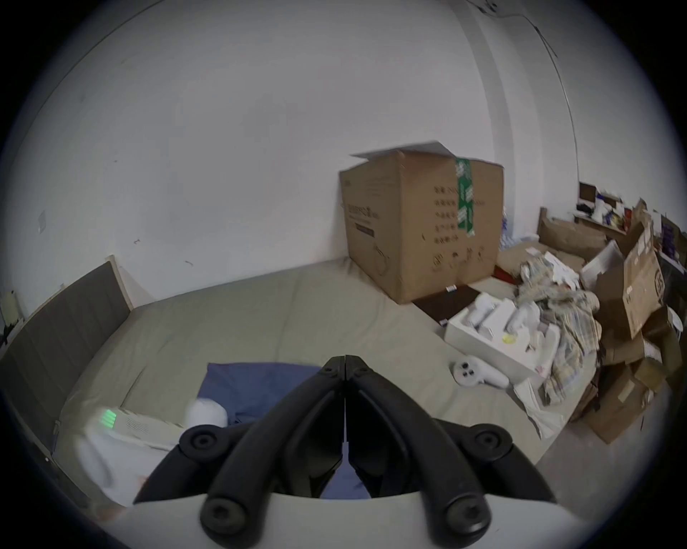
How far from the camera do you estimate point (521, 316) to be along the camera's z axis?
38.7 centimetres

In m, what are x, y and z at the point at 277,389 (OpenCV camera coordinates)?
(-0.144, 0.252, 0.385)

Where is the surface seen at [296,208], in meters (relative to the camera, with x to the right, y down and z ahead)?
(-0.251, -0.352, 1.023)

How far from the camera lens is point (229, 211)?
3.007 feet

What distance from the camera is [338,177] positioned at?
1.024 m

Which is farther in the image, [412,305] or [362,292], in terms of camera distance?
[362,292]

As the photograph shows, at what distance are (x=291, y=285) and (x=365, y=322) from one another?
1.436 ft

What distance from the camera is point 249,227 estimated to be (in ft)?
3.218

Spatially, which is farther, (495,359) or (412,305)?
(412,305)

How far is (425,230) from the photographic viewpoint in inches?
23.11

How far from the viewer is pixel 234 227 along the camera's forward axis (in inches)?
37.58

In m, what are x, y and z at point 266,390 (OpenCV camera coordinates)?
(-0.171, 0.256, 0.383)

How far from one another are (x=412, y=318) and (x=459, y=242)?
1.064ft

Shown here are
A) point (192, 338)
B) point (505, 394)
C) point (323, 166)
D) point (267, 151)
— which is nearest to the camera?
point (505, 394)

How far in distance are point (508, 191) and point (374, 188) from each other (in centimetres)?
149.8

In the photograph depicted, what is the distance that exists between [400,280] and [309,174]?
732mm

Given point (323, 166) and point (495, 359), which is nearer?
point (495, 359)

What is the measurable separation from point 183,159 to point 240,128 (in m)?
0.348

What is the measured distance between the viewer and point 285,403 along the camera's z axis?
0.212 feet

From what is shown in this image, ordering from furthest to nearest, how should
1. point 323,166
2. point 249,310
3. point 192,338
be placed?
point 323,166 > point 249,310 > point 192,338

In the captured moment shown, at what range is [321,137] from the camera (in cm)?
91.1

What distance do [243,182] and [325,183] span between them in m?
0.433

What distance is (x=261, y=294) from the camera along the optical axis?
33.35 inches
